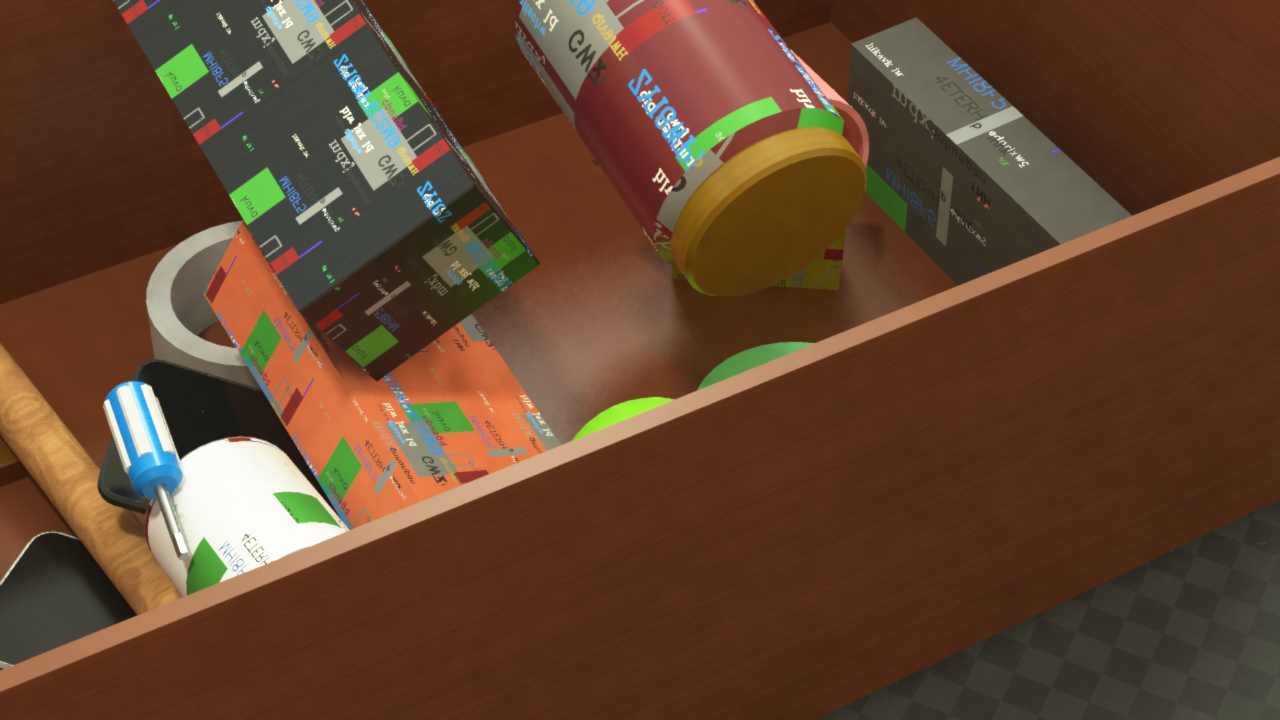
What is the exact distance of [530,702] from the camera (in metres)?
0.87

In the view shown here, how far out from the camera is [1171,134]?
43.07 inches

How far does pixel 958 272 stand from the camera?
117.1cm

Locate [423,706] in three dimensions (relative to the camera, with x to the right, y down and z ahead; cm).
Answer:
(-7.5, 12.1, 83.4)

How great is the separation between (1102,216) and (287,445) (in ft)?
1.25

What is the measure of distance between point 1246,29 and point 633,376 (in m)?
0.32

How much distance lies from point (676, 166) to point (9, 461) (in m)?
0.35

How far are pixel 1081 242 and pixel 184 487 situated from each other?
0.35 metres

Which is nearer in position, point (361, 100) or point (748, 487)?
point (748, 487)

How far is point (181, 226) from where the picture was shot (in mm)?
1171

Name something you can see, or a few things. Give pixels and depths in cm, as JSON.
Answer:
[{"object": "screwdriver", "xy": [147, 450], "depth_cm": 91.5}]

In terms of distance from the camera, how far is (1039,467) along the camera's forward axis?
95.4cm

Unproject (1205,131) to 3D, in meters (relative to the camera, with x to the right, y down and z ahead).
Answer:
(0.253, -0.102, 1.072)

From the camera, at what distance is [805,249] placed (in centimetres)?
94.2

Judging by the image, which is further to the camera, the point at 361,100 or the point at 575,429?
the point at 575,429

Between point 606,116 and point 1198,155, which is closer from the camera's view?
point 606,116

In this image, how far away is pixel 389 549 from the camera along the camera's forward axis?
768mm

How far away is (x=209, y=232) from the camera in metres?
1.11
